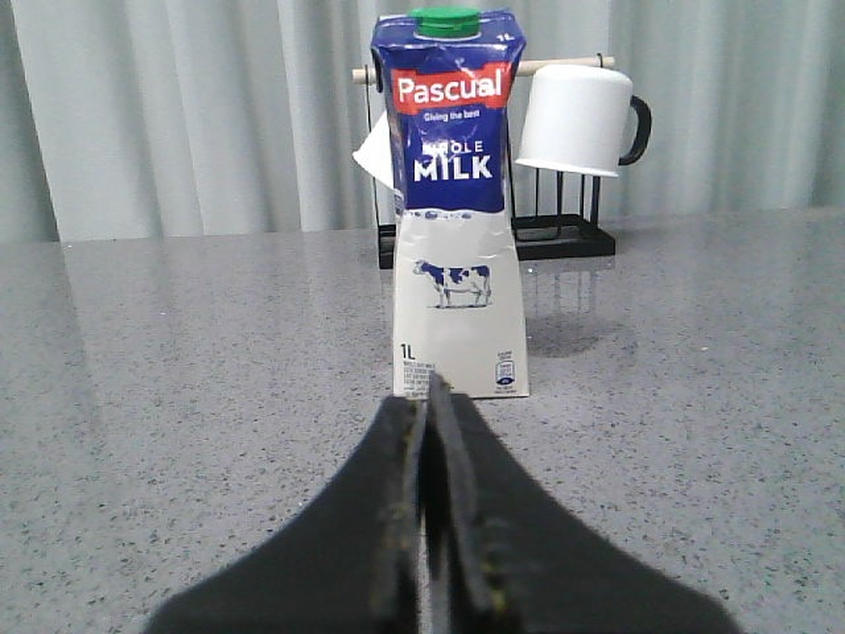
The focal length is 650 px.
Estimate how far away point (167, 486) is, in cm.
29.5
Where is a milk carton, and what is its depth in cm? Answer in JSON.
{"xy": [446, 60], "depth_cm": 29.9}
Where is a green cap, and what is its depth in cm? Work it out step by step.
Location: (432, 27)
Endpoints: (417, 22), (478, 22)
Apparent span = 478 - 417 = 61 px
True span ≈ 2.8 cm
Depth = focal length * true span / apparent span = 650 * 2.8 / 61 = 29.8 cm
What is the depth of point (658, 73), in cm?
74.8
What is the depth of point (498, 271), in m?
0.322
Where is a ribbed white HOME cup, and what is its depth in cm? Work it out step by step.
Location: (578, 105)
Endpoints: (566, 170), (585, 66)
Apparent span = sqrt((585 - 566)^2 + (170 - 66)^2) = 106 px
True span ≈ 8.6 cm
Depth = focal length * true span / apparent span = 650 * 8.6 / 106 = 52.7 cm
